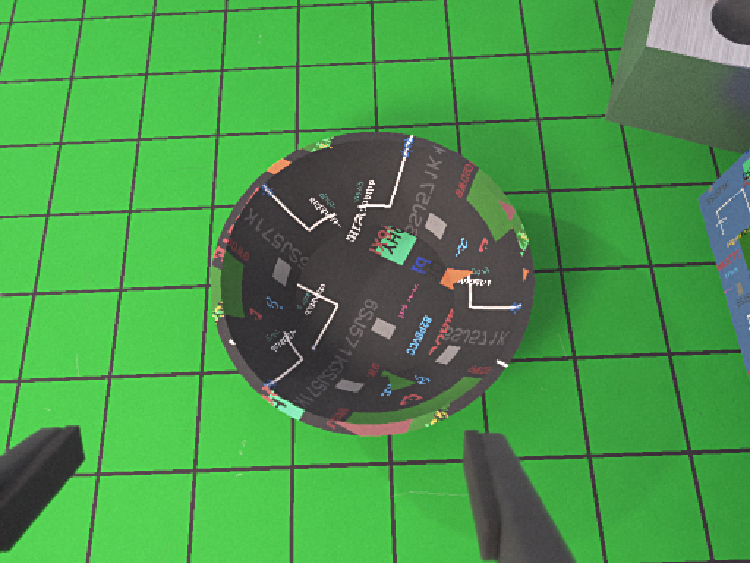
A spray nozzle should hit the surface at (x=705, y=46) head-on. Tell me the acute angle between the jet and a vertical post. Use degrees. 0
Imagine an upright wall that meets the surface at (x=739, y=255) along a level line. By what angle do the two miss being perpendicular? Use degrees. 90
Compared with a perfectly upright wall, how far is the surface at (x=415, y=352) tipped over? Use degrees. 90
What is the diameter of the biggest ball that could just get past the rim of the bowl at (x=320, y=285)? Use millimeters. 123
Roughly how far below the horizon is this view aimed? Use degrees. 70
